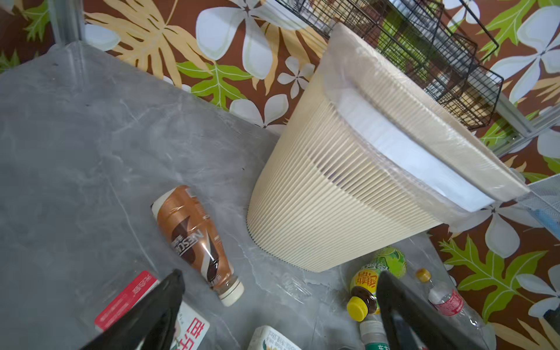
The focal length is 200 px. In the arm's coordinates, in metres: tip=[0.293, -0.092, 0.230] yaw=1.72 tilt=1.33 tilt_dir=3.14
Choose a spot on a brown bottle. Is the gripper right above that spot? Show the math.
Brown bottle: pixel (193, 236)
Going straight down, the gripper lands at: (191, 341)
Error right in the picture: about -0.029 m
Error up in the picture: about 0.095 m
Picture right, in the arm's axes = (cos(yaw), sin(yaw)) = (cos(1.72), sin(1.72)) = (-0.149, 0.989)
Picture up, in the arm's axes = (-sin(yaw), cos(yaw)) = (-0.989, -0.149)
Move = error right * picture right + error up * picture up = -0.029 * (-0.149, 0.989) + 0.095 * (-0.989, -0.149) = (-0.090, -0.043) m
Target = tip + move = (0.293, -0.092) + (-0.090, -0.043) = (0.203, -0.135) m
Length of the move = sqrt((-0.090)^2 + (-0.043)^2) = 0.100 m
Lined up (within 0.02 m)? 0.100 >= 0.02, so no
